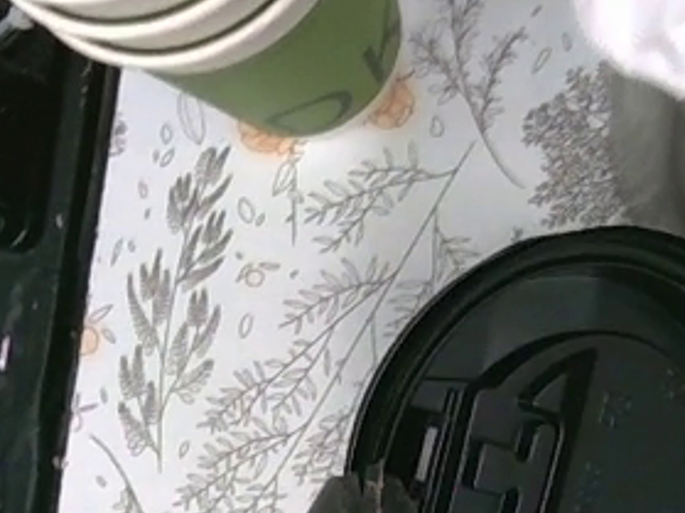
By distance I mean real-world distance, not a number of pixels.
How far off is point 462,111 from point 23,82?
0.165m

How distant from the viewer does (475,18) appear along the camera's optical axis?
1.066ft

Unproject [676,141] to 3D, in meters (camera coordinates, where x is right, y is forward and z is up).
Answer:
(0.074, 0.215, 0.025)

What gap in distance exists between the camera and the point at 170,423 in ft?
1.085

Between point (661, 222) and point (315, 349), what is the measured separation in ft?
0.384

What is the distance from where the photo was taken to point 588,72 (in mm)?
311

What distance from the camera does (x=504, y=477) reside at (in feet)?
0.714

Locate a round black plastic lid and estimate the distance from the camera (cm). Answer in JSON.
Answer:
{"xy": [610, 450], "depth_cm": 21.7}

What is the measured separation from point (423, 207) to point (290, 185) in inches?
1.85

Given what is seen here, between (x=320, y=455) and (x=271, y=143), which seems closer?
(x=320, y=455)

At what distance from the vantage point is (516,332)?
22.0 cm

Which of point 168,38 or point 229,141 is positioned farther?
point 229,141

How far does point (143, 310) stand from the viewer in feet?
1.119

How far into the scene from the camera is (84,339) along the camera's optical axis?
0.345 m

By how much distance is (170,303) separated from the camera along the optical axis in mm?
338

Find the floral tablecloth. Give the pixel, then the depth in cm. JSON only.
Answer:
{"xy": [229, 337], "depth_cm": 33.0}

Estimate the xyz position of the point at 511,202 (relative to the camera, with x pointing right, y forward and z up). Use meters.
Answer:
(0.054, 0.310, 0.017)

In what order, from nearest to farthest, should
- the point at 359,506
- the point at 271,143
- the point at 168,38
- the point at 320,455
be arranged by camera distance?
1. the point at 359,506
2. the point at 168,38
3. the point at 320,455
4. the point at 271,143

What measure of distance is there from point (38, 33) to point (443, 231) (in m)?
0.172
